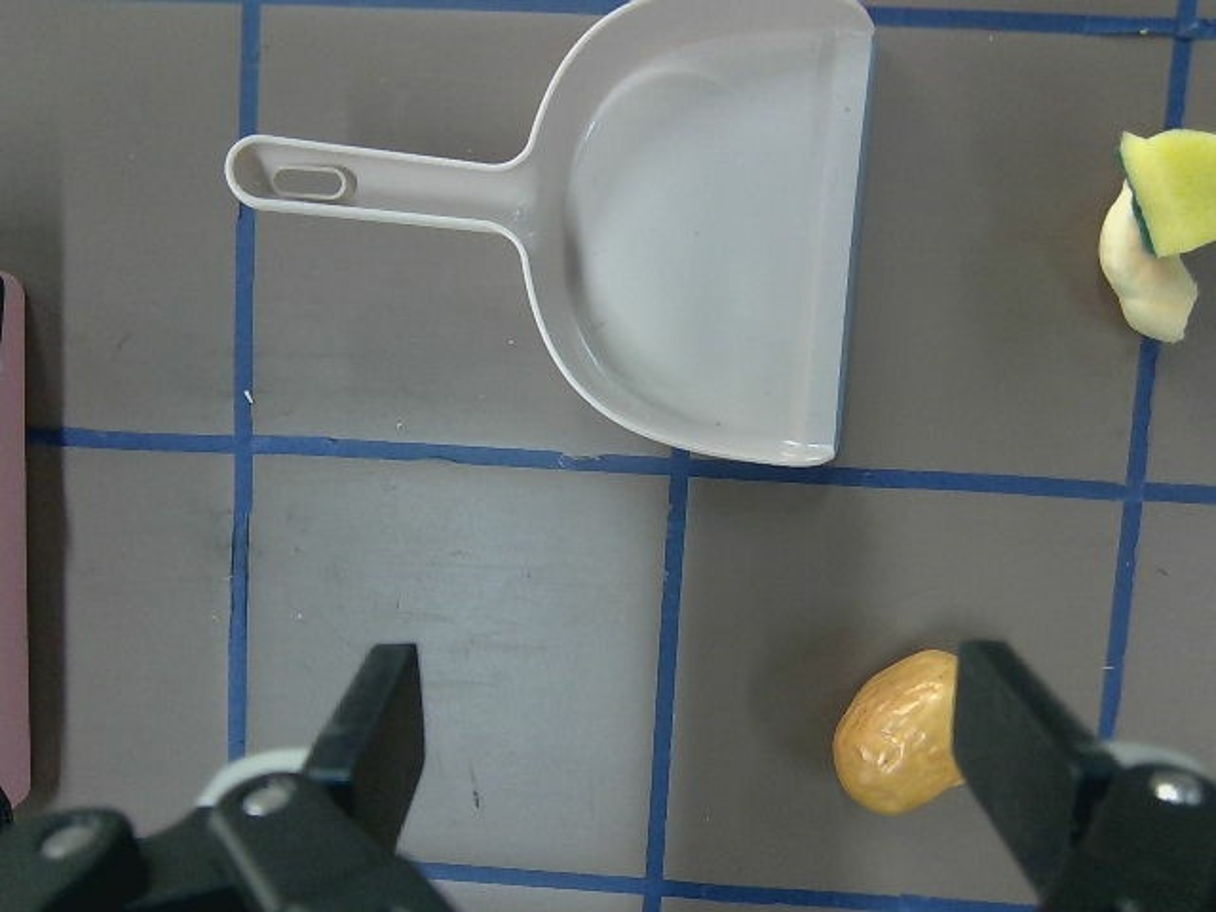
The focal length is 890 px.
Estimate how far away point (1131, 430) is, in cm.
46.8
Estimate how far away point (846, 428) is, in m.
0.47
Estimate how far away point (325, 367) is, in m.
0.48
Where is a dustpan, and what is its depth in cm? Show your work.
Pixel: (713, 249)
Edges: (227, 180), (857, 236)
Apparent size = √((857 - 227)² + (236 - 180)²) = 632 px
True size ≈ 30.0 cm
Depth = focal length · true size / apparent size = 890 · 30.0 / 632 = 42.2 cm
